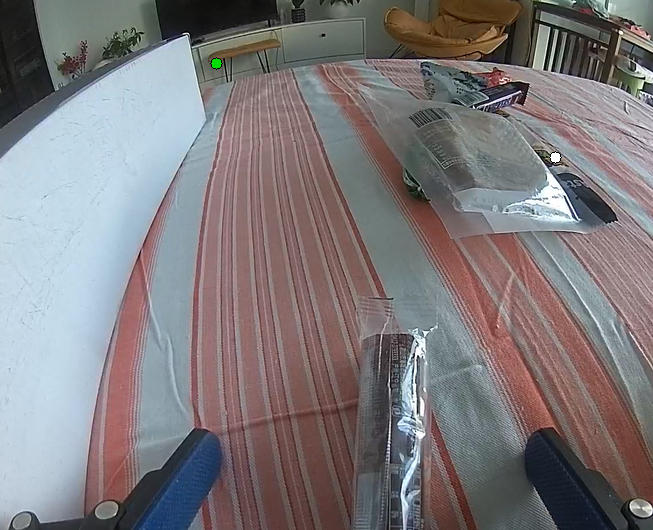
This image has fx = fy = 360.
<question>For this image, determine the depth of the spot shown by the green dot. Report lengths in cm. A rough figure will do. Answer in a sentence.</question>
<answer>Judging by eye, the spot shown by the green dot is 220 cm from the camera.</answer>
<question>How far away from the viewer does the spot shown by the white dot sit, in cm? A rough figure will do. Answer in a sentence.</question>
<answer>The spot shown by the white dot has a depth from the camera of 20 cm.</answer>
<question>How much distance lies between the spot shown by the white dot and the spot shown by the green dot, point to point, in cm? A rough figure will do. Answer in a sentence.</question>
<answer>The 3D distance between the spot shown by the white dot and the spot shown by the green dot comes to 262 cm.</answer>
